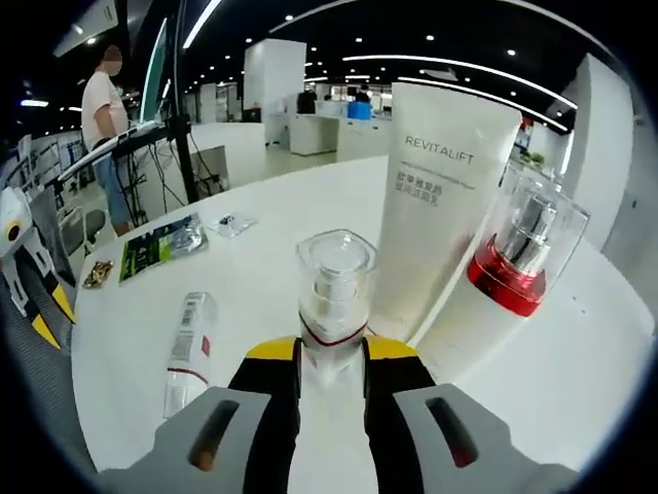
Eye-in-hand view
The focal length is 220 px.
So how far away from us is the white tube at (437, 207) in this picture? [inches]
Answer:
The white tube at (437, 207) sits about 3.4in away.
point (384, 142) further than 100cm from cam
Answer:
Yes
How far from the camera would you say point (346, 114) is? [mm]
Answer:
2772mm or so.
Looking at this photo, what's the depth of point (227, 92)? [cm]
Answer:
Roughly 380.9cm from the viewpoint.
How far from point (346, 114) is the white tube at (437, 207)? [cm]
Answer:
Approximately 325.8cm.
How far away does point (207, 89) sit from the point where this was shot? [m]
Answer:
I'd say 3.515m.
